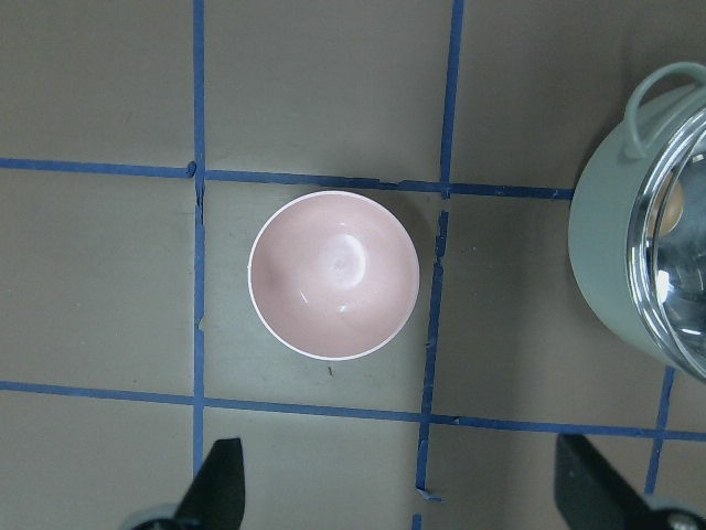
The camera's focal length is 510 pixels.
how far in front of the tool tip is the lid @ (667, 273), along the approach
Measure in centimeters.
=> Still 29.3 centimeters.
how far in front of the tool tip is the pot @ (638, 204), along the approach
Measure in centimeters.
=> Still 21.4 centimeters.
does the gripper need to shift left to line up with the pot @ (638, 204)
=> Nope
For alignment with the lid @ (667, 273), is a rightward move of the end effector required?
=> Yep
